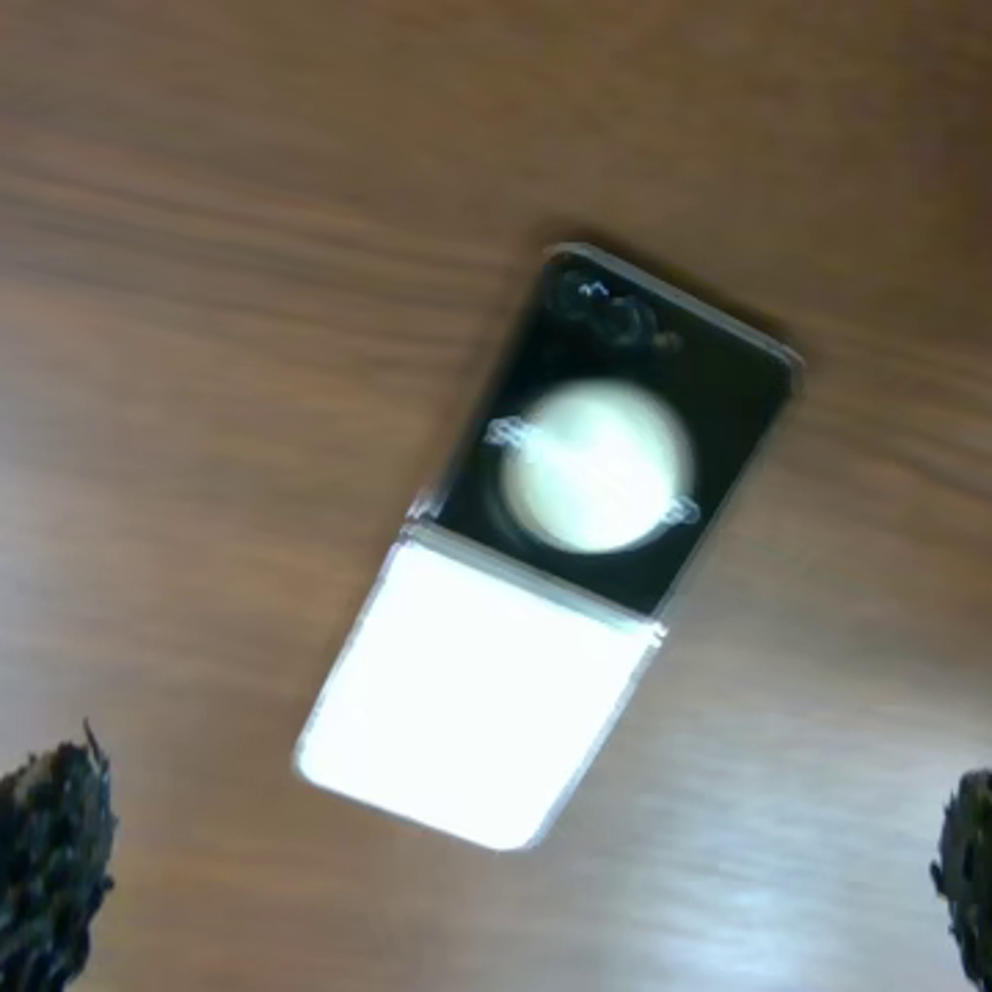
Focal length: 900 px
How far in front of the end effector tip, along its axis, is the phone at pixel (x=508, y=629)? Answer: ~0.134 metres
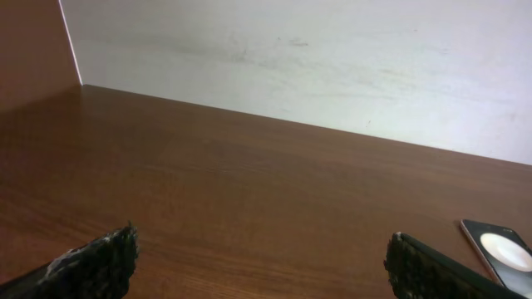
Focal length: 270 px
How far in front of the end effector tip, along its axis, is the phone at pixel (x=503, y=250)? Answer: ~0.180 metres
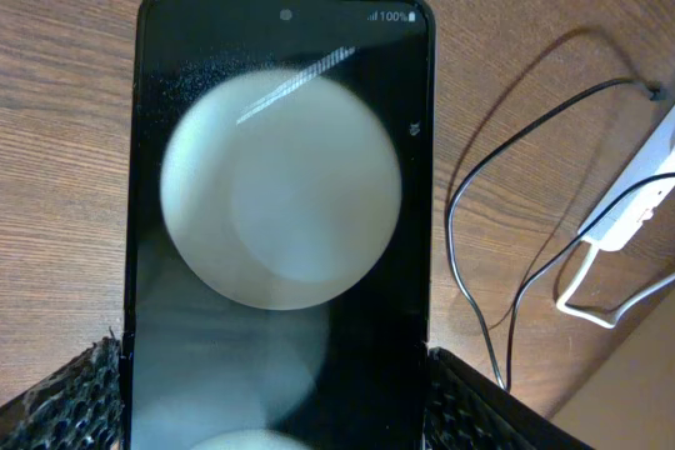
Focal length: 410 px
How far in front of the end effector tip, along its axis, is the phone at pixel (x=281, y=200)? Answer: ~0.009 metres
